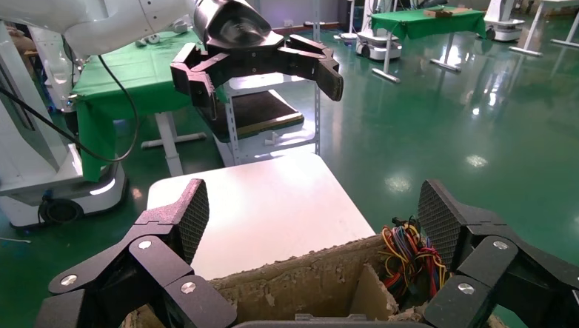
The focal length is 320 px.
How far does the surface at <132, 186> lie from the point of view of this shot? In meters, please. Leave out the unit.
2.18
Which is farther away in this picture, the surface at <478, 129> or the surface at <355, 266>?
surface at <478, 129>
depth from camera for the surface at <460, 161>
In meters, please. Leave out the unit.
2.30
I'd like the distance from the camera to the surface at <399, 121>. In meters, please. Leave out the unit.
2.87
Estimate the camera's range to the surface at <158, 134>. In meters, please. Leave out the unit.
2.80
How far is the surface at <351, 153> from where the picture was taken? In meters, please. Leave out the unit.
2.43
